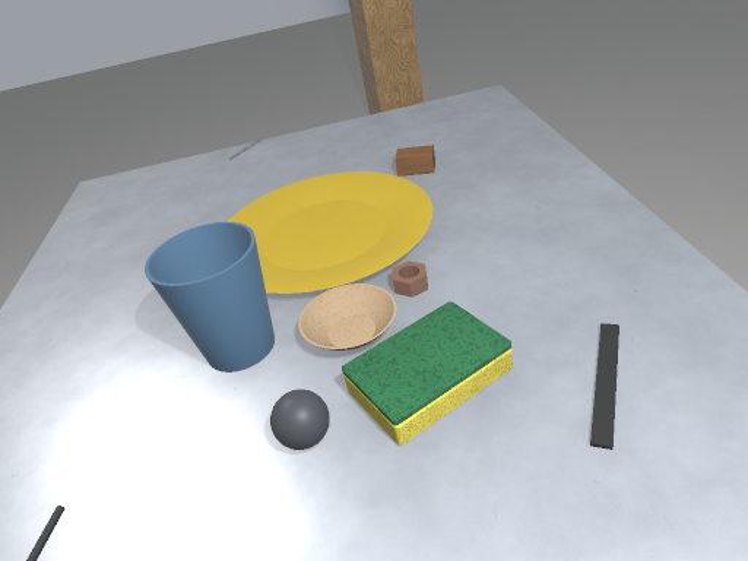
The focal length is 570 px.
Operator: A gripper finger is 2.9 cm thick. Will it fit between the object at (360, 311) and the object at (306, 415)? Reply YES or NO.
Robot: YES.
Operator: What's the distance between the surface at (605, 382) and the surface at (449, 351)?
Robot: 11.5 cm.
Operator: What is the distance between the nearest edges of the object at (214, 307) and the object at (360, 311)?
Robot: 2.6 cm.
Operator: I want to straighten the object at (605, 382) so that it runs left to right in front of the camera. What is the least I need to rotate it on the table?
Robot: 69°.
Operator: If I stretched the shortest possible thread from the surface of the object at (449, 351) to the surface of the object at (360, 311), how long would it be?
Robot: 1.4 cm.
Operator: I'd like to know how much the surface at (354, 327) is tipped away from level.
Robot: 0°.
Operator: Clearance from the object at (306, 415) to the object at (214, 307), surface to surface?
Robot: 7.8 cm.
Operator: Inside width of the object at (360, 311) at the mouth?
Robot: 8.3 cm.
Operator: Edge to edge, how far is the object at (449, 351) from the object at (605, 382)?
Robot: 6.1 cm.
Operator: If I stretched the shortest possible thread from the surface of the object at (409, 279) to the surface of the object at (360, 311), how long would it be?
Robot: 2.0 cm.
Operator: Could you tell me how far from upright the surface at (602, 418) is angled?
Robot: 90°.
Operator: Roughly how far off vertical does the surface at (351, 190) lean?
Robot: 75°.
